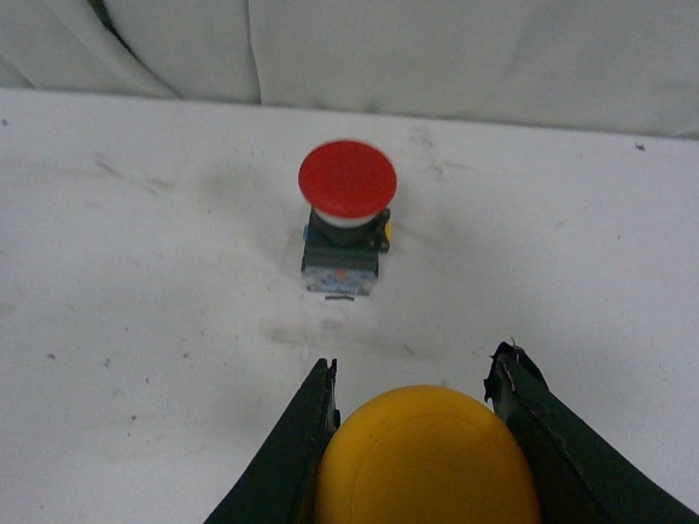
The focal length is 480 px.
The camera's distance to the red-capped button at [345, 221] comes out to 18.9 cm.
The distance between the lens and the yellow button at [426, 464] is 7.3 cm.
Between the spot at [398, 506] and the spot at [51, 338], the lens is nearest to the spot at [398, 506].
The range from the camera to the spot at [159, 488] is 19.6 cm.
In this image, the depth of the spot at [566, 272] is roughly 26.0 cm.
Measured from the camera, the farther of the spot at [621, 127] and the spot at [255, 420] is the spot at [621, 127].
